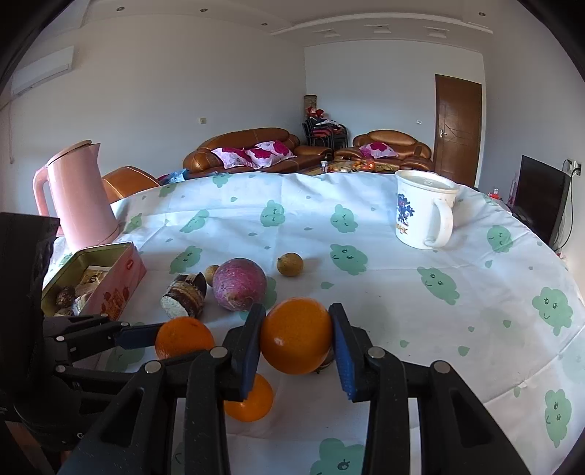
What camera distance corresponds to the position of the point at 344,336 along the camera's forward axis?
87 millimetres

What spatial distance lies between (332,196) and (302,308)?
1.017 feet

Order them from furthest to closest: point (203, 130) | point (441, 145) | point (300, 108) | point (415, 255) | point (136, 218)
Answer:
point (300, 108) → point (441, 145) → point (203, 130) → point (136, 218) → point (415, 255)

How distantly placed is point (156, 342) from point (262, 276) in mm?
109

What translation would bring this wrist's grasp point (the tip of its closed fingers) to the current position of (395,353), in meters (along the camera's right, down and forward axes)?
(0.081, 0.047, 0.028)

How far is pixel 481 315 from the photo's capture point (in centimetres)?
17.0

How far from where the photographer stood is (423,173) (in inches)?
11.61

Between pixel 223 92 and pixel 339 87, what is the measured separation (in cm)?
228.5

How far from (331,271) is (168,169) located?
2.74 metres

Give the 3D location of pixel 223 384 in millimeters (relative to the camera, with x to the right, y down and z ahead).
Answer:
(-24, 45, 64)

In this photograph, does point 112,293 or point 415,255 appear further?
point 415,255

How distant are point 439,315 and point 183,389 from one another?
22.1 centimetres

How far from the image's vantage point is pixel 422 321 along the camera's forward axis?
7.13 inches

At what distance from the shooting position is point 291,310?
0.10 meters

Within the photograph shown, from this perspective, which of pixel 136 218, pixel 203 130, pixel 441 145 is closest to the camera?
pixel 136 218

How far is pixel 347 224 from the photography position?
355 mm

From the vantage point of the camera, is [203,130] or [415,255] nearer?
[415,255]

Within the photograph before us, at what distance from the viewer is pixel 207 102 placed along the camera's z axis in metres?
2.34

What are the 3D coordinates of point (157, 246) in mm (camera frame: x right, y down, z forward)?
(-230, -8, 323)

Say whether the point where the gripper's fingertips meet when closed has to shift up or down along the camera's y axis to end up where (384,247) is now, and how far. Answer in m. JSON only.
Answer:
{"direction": "up", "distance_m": 0.042}

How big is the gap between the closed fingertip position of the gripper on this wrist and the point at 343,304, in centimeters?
9.3

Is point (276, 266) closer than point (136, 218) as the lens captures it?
Yes

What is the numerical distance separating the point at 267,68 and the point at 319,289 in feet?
13.56

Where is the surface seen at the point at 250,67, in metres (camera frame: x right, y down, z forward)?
(-0.709, -2.916, 2.596)

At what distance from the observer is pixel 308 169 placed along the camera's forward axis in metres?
2.85

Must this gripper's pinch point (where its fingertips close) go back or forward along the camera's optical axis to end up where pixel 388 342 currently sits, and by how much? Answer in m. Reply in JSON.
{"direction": "forward", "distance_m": 0.038}

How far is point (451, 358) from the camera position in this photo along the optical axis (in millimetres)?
141
